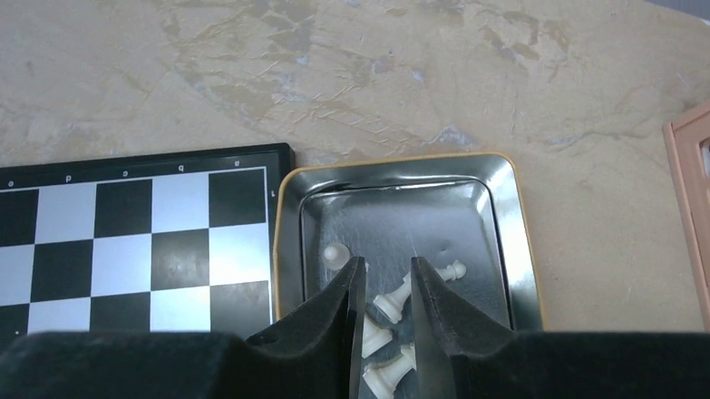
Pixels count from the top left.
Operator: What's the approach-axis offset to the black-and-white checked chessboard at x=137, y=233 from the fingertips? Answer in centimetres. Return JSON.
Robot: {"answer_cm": 4.8}
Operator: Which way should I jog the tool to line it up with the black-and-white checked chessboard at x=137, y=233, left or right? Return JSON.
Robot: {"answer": "left"}
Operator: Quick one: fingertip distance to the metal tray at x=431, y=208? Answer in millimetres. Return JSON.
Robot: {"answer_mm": 90}
